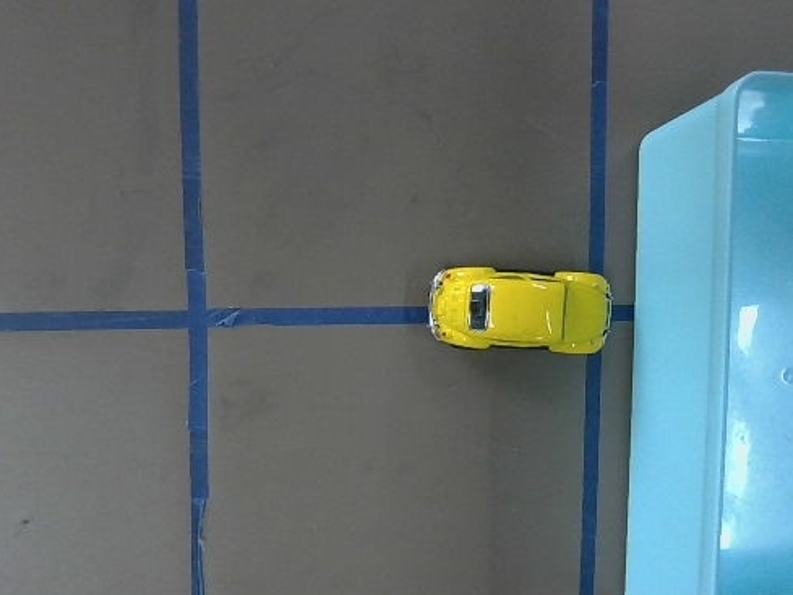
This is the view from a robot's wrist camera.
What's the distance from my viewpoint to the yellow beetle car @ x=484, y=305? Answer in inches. It's about 16.2 inches away.
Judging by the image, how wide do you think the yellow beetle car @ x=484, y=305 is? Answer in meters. roughly 0.040 meters
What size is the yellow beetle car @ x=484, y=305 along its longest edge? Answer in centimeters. 10.5 centimeters or so.
